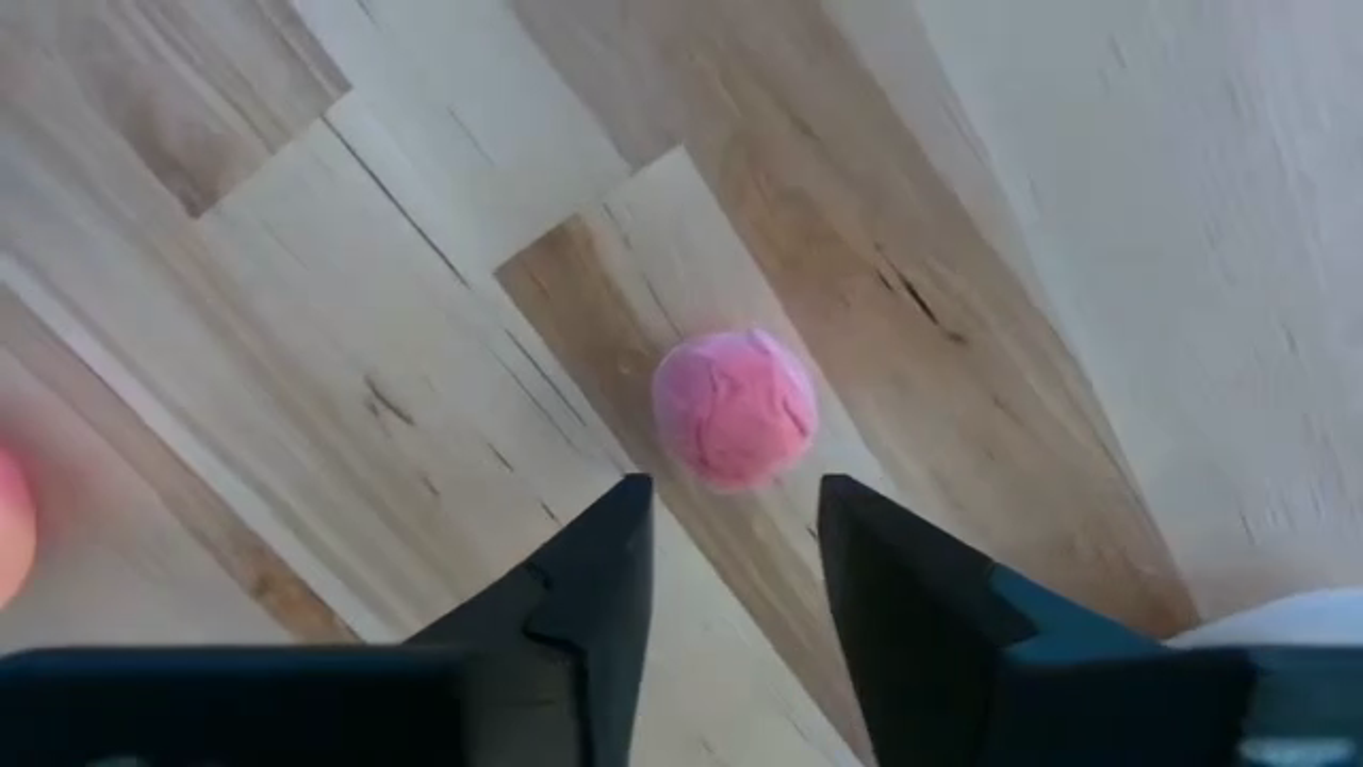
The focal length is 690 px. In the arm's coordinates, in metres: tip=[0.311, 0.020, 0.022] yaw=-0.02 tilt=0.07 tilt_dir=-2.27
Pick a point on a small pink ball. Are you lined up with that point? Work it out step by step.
Small pink ball: pixel (735, 412)
Spot straight below the gripper: (748, 464)
Gap right in the image: about -0.003 m
Gap up in the image: about 0.009 m
Image right, in the arm's axes = (cos(yaw), sin(yaw)) = (cos(-0.02), sin(-0.02)) = (1.000, -0.020)
Image up, in the arm's axes = (-sin(yaw), cos(yaw)) = (0.020, 1.000)
Move = gap right * image right + gap up * image up = -0.003 * (1.000, -0.020) + 0.009 * (0.020, 1.000) = (-0.003, 0.009) m
New position = tip + move = (0.311, 0.020) + (-0.003, 0.009) = (0.308, 0.029) m
Length of the move = sqrt((-0.003)^2 + 0.009^2) = 0.009 m
Lined up (within 0.02 m)? 0.009 < 0.02, so yes
